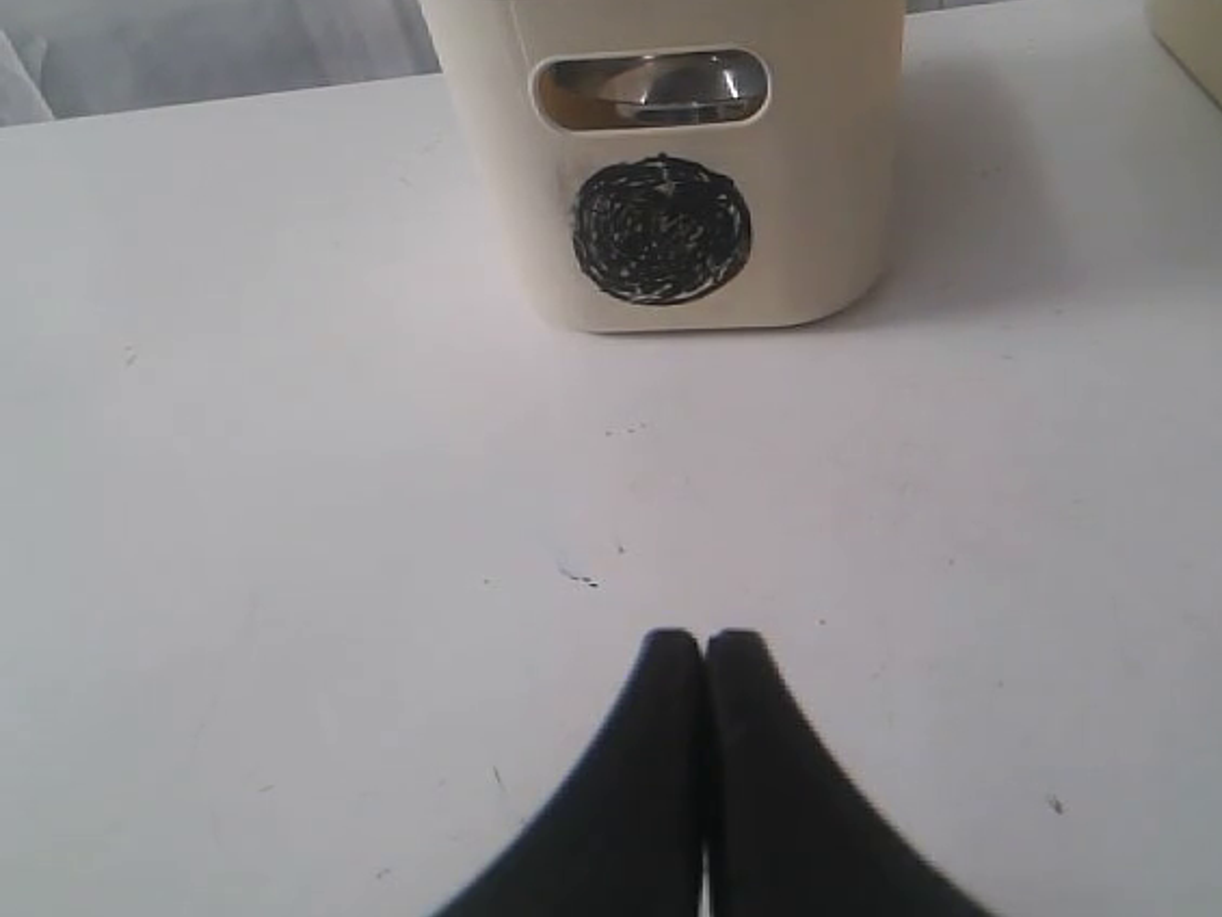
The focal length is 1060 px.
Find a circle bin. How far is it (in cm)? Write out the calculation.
Position in the image: (680, 135)
Endpoints: (472, 142), (894, 142)
Span in pixels = 894 - 472 = 422 px
Physical span: about 15.4 cm
Distance from the camera = focal length * physical span / span in pixels = 1060 * 15.4 / 422 = 38.7 cm
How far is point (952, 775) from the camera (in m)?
0.265
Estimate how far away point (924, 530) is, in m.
0.332
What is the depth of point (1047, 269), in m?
0.438
